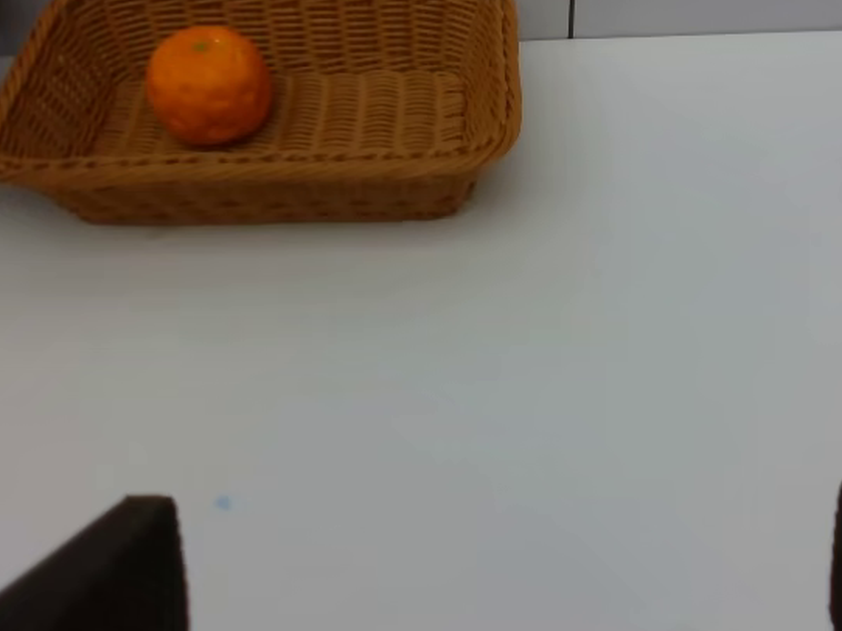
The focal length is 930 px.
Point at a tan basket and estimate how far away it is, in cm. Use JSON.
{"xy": [395, 66], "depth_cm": 63.8}
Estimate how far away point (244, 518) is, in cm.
42.5
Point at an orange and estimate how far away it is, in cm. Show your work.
Location: (208, 89)
Endpoints: (146, 86), (271, 86)
Size in pixels = 271 - 146 = 125 px
Actual size ≈ 7.3 cm
Depth = focal length * actual size / size in pixels = 930 * 7.3 / 125 = 54.3 cm
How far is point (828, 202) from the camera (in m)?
0.553
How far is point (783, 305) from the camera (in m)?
0.500
